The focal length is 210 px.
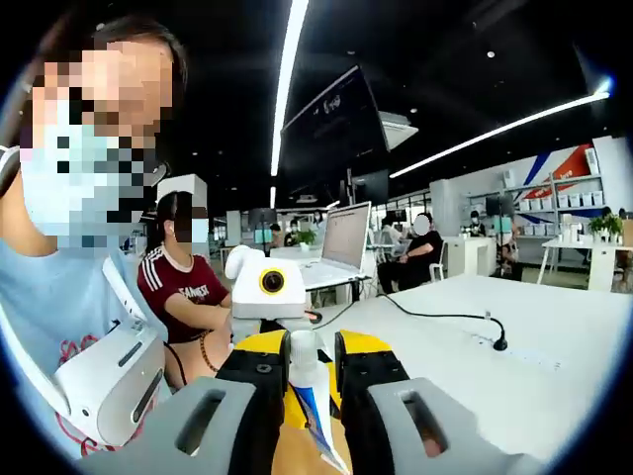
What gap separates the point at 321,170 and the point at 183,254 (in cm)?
62.6

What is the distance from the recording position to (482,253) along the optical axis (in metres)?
2.69

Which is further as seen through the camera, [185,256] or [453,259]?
[453,259]

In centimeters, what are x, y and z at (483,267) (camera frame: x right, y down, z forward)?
(289.3, 49.5, 267.9)

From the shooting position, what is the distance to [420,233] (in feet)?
7.64

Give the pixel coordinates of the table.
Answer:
[535,365]

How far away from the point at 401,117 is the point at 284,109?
68.38 inches

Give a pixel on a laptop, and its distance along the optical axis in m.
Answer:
(347, 237), 0.778 m

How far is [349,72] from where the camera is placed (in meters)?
0.56

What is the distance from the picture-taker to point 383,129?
0.54m

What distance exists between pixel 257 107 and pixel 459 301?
3.14 meters

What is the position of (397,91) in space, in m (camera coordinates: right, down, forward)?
(1.138, -1.997, 2.162)

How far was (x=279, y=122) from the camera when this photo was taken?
8.244 feet

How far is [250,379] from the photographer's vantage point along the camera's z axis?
0.06 metres

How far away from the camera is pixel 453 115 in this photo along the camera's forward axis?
242.3 cm

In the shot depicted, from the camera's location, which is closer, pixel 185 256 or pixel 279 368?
pixel 279 368

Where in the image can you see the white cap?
(300, 348)

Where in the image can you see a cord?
(445, 316)

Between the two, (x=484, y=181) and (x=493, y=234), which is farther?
(x=484, y=181)

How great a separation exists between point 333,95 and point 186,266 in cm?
85.7

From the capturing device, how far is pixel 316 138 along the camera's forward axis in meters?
0.78
